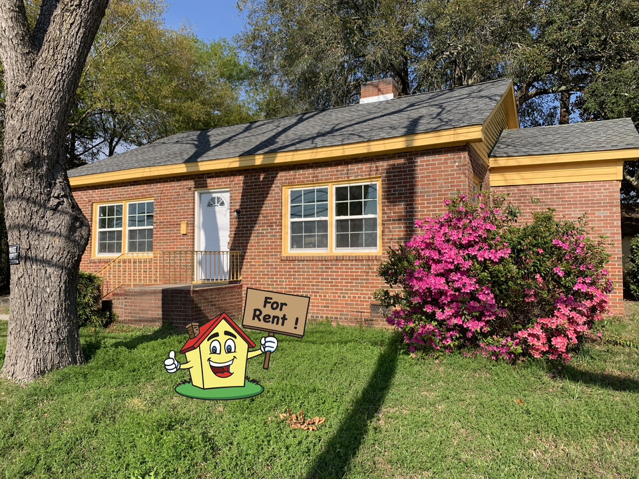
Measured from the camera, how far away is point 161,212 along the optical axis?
11102 mm

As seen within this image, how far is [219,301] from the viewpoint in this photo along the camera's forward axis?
30.1 ft

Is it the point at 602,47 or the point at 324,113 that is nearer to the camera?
the point at 324,113

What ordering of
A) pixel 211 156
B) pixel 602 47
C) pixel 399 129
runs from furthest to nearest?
1. pixel 602 47
2. pixel 211 156
3. pixel 399 129

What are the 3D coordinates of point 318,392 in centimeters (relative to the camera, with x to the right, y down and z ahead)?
(-1, 158, 484)

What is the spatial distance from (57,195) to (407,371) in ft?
15.3

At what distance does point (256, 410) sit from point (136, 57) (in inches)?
878

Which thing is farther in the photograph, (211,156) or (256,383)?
(211,156)

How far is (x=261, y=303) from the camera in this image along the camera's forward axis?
4035mm

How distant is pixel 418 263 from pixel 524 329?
1473 millimetres

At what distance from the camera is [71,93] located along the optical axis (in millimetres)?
5641

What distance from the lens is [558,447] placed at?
3.73 meters

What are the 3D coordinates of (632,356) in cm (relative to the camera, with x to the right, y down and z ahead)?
(398, 149, 596)

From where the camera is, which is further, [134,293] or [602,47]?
[602,47]

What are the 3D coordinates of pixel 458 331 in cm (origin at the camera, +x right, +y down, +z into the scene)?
(173, 115, 584)

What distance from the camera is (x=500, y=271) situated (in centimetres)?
547

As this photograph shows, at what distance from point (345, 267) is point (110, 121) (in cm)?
2150

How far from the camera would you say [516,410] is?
14.4ft

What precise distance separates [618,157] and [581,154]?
24.8 inches

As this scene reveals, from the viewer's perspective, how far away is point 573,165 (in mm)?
9445

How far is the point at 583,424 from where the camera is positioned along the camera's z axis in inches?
160

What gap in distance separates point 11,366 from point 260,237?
5253mm

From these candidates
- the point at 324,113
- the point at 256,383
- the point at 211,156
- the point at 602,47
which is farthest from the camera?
the point at 602,47
